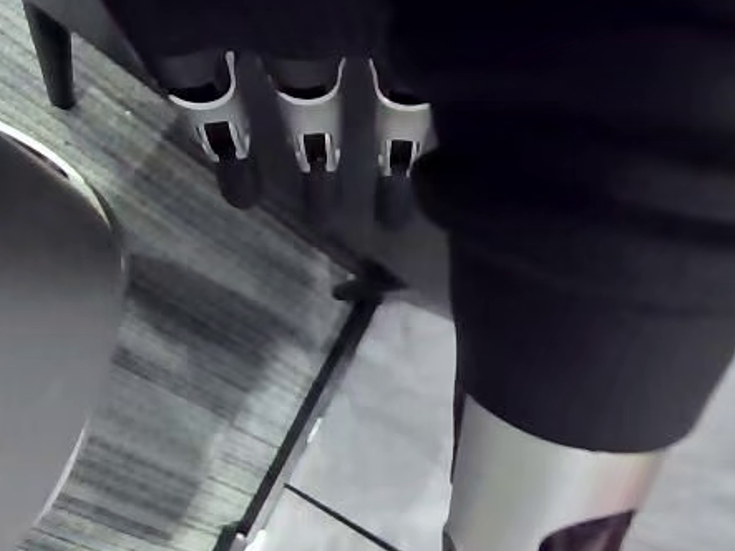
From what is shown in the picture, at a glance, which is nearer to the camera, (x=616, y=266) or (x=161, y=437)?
(x=616, y=266)

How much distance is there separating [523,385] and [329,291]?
664 millimetres

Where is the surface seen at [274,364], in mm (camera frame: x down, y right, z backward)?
(122, -125, -682)

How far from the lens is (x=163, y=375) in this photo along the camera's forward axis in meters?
0.613

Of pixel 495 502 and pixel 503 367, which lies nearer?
pixel 503 367

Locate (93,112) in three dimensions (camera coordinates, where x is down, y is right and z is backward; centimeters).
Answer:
(-18.6, -31.1, -60.2)

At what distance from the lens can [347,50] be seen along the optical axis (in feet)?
0.216

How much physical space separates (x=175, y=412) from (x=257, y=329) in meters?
0.139

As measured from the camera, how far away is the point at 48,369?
0.164m

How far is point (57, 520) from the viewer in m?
0.552

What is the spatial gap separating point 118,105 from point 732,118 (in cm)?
68.5

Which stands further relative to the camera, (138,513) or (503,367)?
(138,513)

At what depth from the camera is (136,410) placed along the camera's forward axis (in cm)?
59.7

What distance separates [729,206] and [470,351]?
0.042 meters

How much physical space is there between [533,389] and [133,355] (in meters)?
0.612

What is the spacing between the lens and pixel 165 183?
63.4 centimetres

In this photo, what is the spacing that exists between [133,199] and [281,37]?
61.2 centimetres

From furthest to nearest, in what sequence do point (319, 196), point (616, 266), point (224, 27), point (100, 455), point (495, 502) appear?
point (100, 455) > point (319, 196) > point (495, 502) > point (224, 27) > point (616, 266)

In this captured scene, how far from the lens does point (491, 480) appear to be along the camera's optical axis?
90 millimetres

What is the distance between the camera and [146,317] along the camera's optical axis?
61.1cm

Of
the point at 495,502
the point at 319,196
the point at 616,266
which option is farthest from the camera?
the point at 319,196

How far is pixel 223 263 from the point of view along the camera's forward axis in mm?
661

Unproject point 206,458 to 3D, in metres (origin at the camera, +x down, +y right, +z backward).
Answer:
(0.229, -0.199, -0.629)
